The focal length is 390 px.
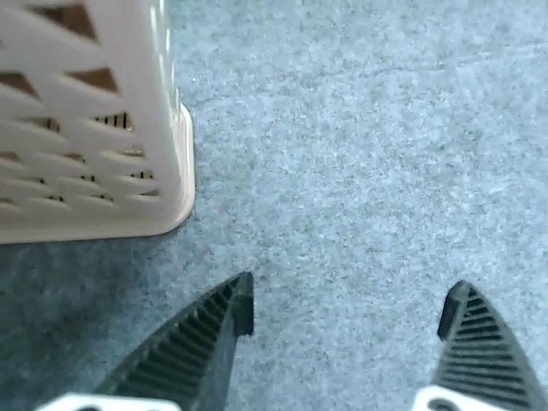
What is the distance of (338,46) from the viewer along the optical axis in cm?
22.3

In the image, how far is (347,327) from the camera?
16.5cm

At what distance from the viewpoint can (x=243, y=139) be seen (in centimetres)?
19.0

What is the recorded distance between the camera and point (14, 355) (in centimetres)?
14.2

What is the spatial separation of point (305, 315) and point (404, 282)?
0.049 m

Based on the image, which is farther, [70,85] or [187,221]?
[187,221]

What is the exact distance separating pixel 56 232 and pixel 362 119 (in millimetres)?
153

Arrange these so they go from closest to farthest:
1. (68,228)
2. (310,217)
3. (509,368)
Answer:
(509,368) → (68,228) → (310,217)

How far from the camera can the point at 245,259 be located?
0.552ft

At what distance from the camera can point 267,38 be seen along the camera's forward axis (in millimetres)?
217

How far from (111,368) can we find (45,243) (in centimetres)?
5.7

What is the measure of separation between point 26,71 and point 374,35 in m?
0.203

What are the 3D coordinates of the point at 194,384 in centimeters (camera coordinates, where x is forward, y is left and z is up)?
(7.9, 1.8, -3.7)

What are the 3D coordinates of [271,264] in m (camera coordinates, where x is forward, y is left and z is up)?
(0.169, 0.005, -0.026)

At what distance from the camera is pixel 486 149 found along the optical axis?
212 millimetres

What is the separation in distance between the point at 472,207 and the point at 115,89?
0.175 metres

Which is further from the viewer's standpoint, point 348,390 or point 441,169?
point 441,169

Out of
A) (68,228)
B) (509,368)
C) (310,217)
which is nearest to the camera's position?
(509,368)

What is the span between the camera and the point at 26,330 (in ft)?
0.477

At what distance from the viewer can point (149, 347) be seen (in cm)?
8.6

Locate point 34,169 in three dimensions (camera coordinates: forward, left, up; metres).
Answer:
(0.110, 0.070, 0.010)

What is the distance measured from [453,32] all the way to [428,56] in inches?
1.20

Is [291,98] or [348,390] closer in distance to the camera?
[348,390]
